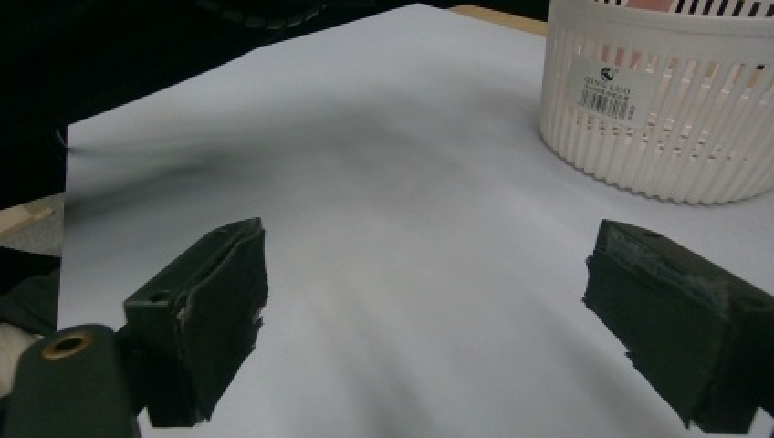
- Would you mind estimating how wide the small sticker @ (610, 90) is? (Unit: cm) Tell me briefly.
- Width-wise, the small sticker @ (610, 90) comes in at 2.7 cm.
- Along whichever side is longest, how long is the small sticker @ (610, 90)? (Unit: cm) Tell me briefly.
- The span of the small sticker @ (610, 90) along its longest direction is 4.7 cm.
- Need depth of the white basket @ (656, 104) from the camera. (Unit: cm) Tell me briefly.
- Relative to the camera, the white basket @ (656, 104) sits at a depth of 19.7 cm.
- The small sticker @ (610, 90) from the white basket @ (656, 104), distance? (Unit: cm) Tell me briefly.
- The small sticker @ (610, 90) and the white basket @ (656, 104) sit about 2.3 cm from each other.
